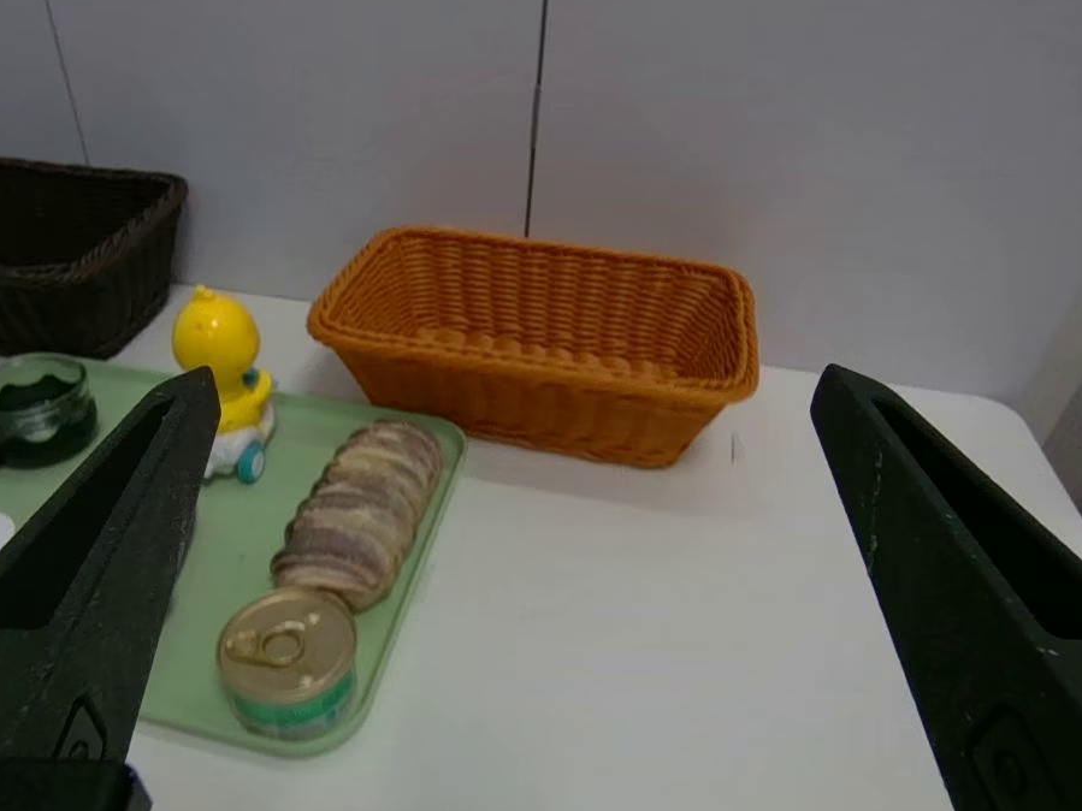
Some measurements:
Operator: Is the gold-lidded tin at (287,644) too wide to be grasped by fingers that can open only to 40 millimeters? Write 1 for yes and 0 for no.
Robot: 1
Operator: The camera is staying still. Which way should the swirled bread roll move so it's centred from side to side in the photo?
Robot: right
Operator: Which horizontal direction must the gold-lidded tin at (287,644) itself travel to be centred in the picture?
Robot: right
